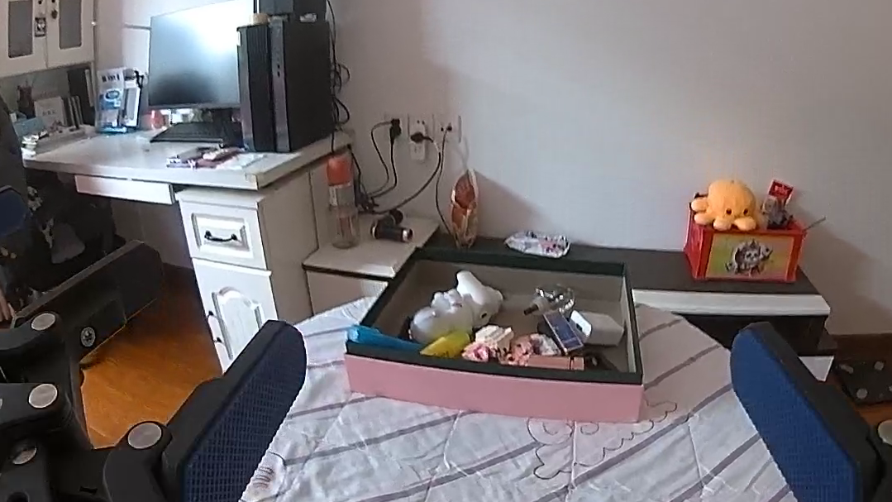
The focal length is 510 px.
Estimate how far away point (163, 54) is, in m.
1.490
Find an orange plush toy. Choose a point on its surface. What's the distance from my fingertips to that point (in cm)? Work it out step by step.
Where the fingertips would meet: pixel (518, 324), depth ≈ 12.9 cm
Orange plush toy: pixel (728, 203), depth ≈ 130.4 cm
Forward = object depth - fingertip depth = 130.4 - 12.9 = 117.5 cm
Right of the fingertips ≈ 58.2 cm
Down from the fingertips ≈ 1.9 cm
Distance = √(forward² + right² + down²) = √(117.5² + 58.2² + 1.9²) = 131.1 cm
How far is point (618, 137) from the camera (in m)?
1.501
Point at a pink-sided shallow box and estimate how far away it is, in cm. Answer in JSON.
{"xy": [379, 372], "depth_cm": 44.6}
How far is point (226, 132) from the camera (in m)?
1.478
